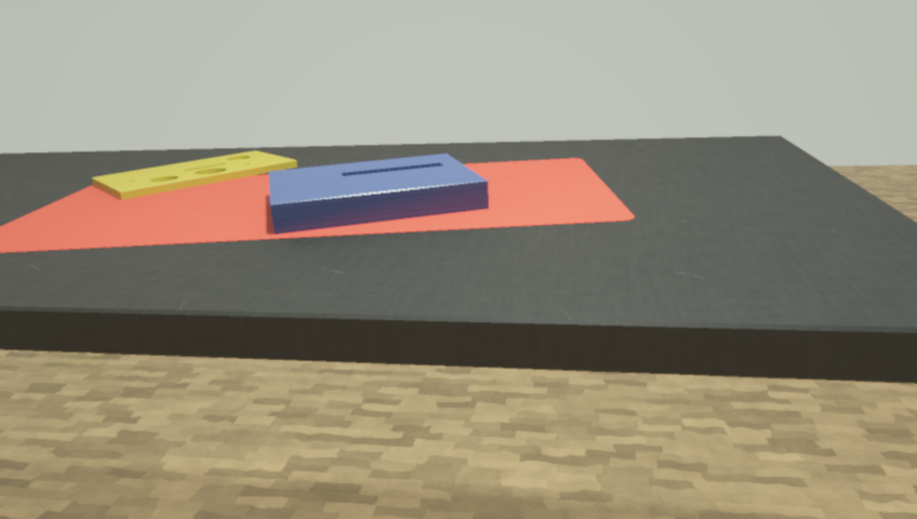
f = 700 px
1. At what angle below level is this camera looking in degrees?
19
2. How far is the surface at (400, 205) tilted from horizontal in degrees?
90
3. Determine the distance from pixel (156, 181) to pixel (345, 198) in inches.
12.0
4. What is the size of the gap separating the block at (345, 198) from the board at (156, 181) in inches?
4.4
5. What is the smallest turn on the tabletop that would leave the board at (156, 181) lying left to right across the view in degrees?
40
